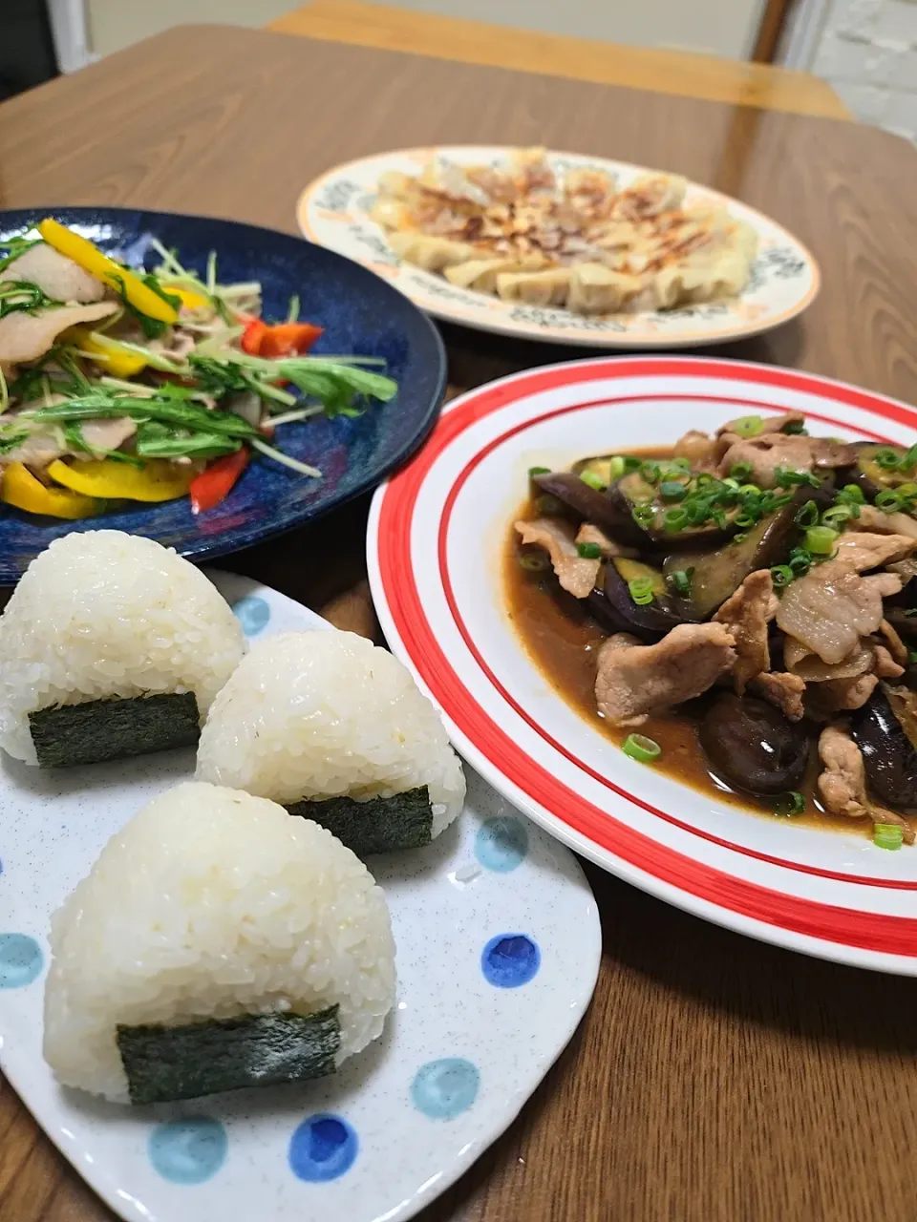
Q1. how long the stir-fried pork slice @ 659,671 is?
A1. 4.8 centimetres end to end.

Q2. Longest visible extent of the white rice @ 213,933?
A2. 7.8 centimetres or so.

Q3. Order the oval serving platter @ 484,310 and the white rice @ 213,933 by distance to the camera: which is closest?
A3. The white rice is closer to the camera.

